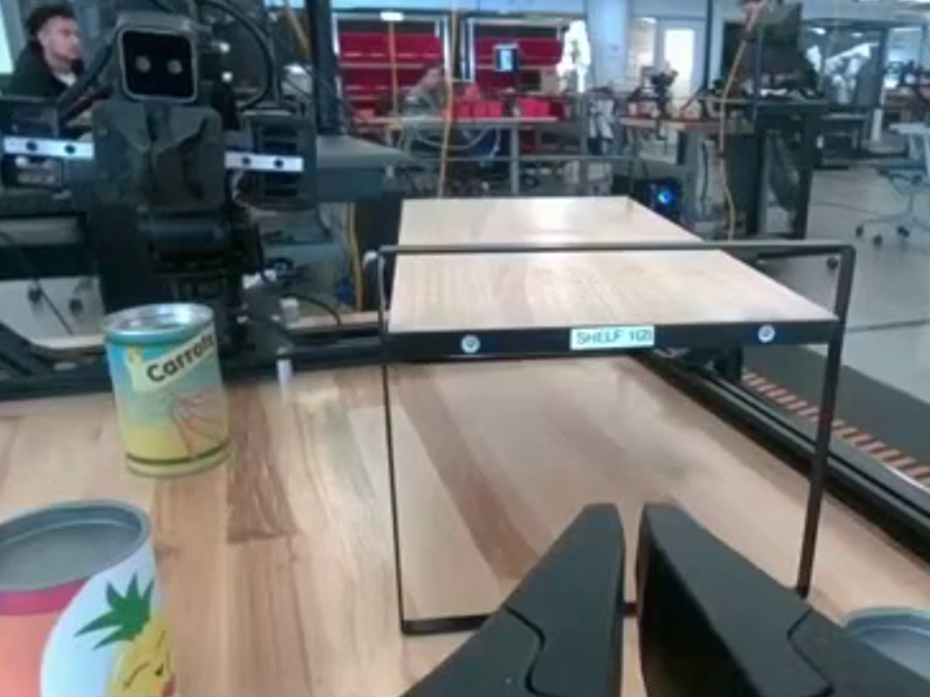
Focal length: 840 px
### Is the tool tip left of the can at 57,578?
No

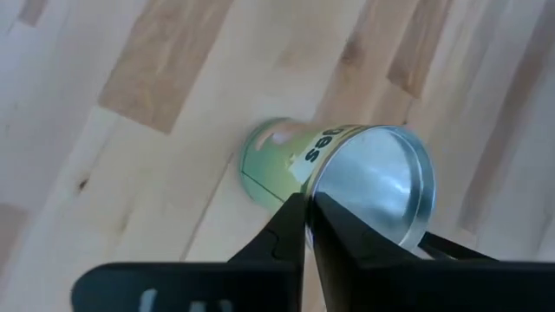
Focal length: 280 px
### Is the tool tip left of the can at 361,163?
Yes

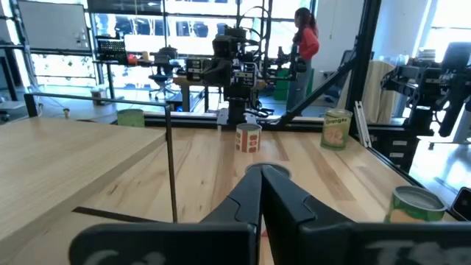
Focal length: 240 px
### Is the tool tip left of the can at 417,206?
Yes

